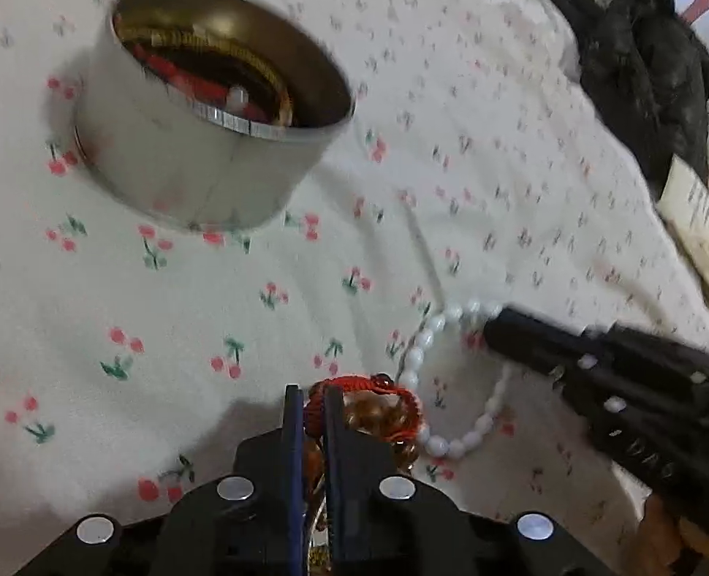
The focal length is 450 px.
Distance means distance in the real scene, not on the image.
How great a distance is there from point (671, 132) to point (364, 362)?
2.787 ft

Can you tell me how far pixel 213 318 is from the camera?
133 mm

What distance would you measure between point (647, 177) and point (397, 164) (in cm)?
73.4

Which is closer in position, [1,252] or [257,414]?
[1,252]

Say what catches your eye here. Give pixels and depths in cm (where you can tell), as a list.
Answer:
- red cord bracelet (368, 384)
- round metal tin (211, 131): 11.2 cm

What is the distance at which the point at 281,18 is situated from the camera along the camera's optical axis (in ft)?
0.553

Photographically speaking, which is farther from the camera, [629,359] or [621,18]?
[621,18]

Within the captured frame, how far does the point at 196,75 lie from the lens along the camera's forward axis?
17.0 centimetres

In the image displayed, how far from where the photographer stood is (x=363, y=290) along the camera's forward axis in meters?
0.178

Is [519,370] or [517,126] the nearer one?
[519,370]

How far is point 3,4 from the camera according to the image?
0.395 ft

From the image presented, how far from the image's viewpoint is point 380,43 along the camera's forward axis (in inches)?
11.23

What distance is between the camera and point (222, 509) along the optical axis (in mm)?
71

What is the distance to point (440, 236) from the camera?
21.6 centimetres

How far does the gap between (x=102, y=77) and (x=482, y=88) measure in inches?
12.89

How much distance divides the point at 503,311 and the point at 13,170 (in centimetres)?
20.1

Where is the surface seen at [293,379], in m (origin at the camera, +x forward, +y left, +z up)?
(0.142, 0.019, -0.029)

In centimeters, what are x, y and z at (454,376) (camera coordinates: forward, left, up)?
(18.9, -4.3, -3.8)
